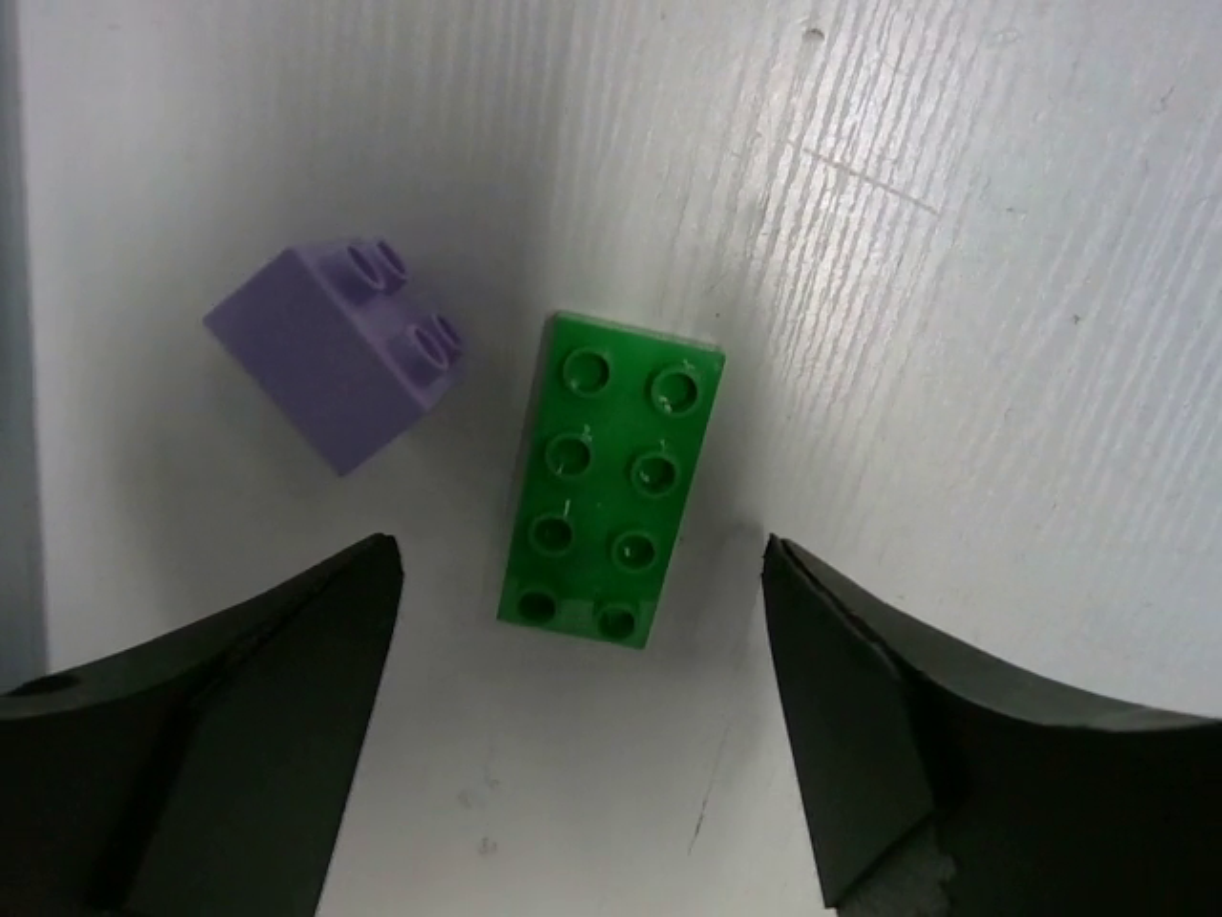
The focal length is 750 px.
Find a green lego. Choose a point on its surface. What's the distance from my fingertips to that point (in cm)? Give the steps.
Where the fingertips would meet: pixel (579, 553), depth ~ 14.9 cm
Green lego: pixel (625, 396), depth ~ 13.9 cm
Forward = object depth - fingertip depth = 13.9 - 14.9 = -1.0 cm
Right of the fingertips ~ 0.9 cm
Down from the fingertips ~ -3.0 cm
Total distance = sqrt(forward**2 + right**2 + down**2) = sqrt((-1.0)**2 + 0.9**2 + (-3.0)**2) = 3.3 cm
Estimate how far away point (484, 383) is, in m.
0.14
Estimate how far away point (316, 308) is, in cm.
11.1
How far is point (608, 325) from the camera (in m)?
0.14
